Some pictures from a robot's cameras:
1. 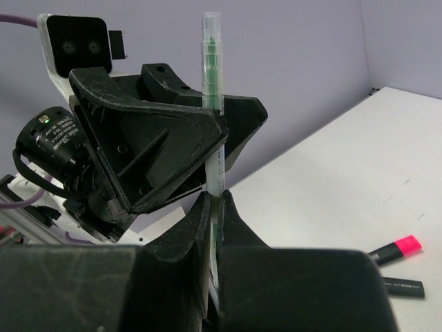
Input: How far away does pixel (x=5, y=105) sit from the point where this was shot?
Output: Around 20.4 inches.
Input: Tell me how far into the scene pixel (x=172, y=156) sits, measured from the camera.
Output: Around 5.6 inches.
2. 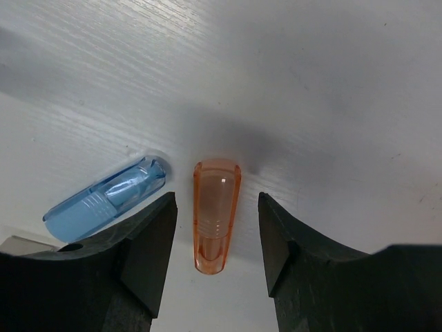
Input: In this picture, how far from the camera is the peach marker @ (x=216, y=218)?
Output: Around 6.4 inches.
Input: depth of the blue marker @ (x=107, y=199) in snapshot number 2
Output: Around 6.1 inches.
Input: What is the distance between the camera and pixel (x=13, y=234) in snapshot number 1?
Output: Around 42.0 inches.
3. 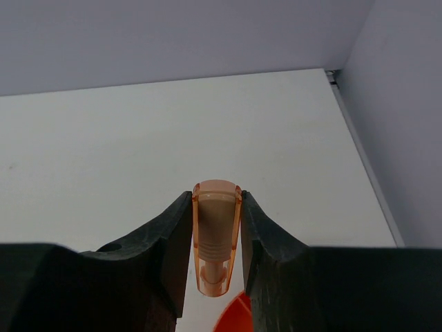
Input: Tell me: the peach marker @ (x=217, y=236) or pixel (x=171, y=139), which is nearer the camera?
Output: The peach marker @ (x=217, y=236).
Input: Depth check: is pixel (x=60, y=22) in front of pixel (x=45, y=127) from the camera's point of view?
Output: Yes.
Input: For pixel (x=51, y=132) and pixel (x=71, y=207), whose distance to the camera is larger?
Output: Pixel (x=51, y=132).
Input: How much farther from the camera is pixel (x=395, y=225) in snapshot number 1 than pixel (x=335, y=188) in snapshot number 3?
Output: 4.1 inches.
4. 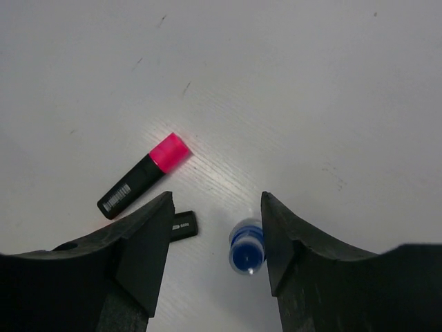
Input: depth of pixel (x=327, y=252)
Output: Around 2.8 inches.
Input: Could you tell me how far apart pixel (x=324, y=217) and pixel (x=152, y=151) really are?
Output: Around 6.9 inches.
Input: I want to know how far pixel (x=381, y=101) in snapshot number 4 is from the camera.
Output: Around 10.3 inches.
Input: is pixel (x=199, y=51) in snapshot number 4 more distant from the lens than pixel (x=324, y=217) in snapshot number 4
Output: Yes.
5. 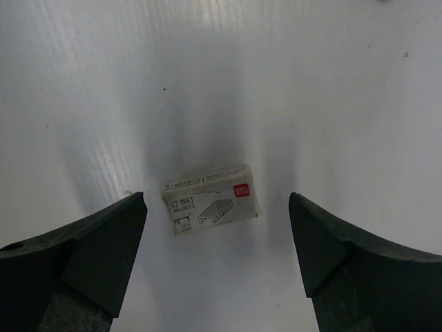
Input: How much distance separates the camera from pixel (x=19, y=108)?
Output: Around 5.6 inches.
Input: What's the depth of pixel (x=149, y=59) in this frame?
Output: Around 5.4 inches.
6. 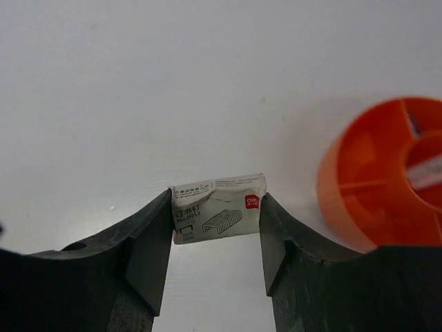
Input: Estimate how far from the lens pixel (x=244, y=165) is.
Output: Around 13.2 inches.
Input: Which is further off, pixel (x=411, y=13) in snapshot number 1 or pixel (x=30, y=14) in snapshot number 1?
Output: Pixel (x=411, y=13) in snapshot number 1.
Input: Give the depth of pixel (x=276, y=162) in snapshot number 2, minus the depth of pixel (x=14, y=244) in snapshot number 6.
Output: -6.5 inches.
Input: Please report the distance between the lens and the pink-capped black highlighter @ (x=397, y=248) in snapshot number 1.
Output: Around 17.6 inches.
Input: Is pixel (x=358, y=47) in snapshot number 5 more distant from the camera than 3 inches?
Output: Yes.
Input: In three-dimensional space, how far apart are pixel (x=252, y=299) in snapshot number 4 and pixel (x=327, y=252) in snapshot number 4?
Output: Around 8.0 inches.
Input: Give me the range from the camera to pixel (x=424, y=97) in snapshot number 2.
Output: Around 5.5 inches.
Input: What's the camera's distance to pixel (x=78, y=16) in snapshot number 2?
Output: Around 4.9 inches.
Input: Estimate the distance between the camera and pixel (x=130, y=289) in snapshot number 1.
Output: Around 1.2 inches.
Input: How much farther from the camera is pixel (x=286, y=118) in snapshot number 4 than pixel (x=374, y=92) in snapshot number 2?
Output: 5.1 inches.
